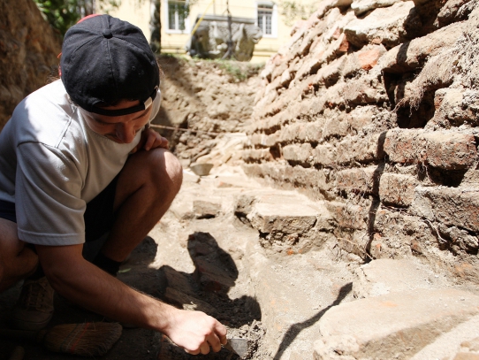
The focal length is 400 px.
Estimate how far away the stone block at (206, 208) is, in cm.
307.6
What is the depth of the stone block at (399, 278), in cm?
138.2
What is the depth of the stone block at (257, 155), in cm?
410.9
